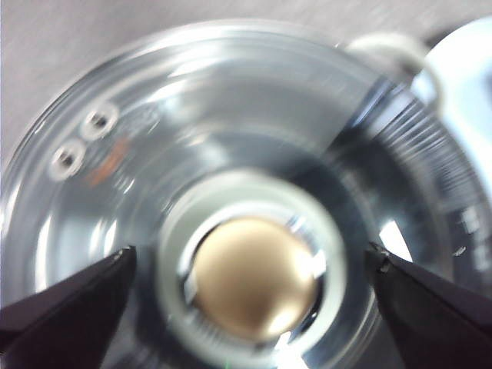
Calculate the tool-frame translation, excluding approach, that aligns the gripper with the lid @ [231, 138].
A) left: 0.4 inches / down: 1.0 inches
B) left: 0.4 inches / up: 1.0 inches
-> B
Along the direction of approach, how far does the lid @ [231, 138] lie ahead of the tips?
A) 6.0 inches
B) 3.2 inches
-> B
